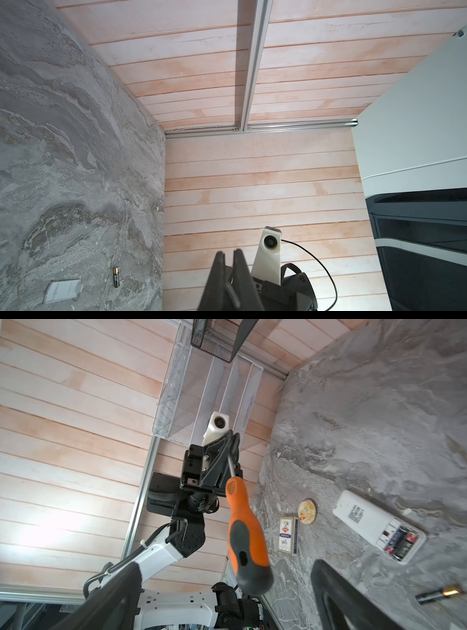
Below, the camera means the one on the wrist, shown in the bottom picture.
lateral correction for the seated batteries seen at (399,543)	right
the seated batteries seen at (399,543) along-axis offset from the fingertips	4.6 inches
